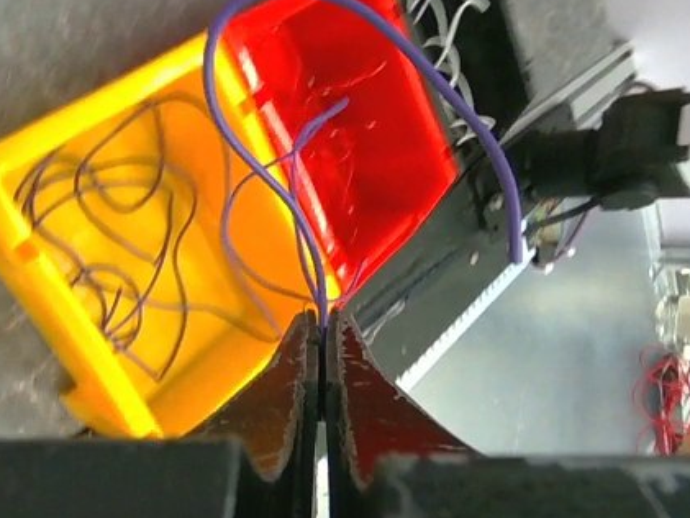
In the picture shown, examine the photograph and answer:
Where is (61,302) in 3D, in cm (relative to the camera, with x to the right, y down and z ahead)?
(-9.9, 1.5, 22.2)

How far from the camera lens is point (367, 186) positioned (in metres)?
0.426

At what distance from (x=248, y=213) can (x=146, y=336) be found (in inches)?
3.33

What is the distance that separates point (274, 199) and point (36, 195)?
0.353 ft

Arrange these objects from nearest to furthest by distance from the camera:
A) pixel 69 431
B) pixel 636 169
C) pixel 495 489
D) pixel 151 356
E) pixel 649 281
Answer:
pixel 495 489 → pixel 69 431 → pixel 151 356 → pixel 636 169 → pixel 649 281

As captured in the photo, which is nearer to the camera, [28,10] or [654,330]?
[28,10]

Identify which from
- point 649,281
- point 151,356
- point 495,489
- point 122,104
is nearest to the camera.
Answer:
point 495,489

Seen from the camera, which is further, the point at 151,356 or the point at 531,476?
the point at 151,356

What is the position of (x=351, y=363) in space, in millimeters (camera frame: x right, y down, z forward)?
(1, 17, 108)

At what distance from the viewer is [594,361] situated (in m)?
0.734

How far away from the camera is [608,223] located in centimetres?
75.4

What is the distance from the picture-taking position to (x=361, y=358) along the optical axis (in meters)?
0.110

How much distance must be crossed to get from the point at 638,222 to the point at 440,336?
0.443m

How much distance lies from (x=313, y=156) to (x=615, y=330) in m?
0.534

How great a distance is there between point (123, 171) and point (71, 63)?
0.056 meters

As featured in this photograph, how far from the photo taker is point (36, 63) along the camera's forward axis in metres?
0.287

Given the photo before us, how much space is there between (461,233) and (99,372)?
358mm

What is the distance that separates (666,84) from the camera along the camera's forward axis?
0.797 m

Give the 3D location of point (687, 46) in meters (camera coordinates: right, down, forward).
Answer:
(0.407, -0.252, 0.758)

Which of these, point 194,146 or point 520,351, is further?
point 520,351

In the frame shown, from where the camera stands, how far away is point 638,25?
30.59 inches

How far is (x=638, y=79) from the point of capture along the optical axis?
0.814m

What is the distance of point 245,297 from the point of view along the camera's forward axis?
366 mm
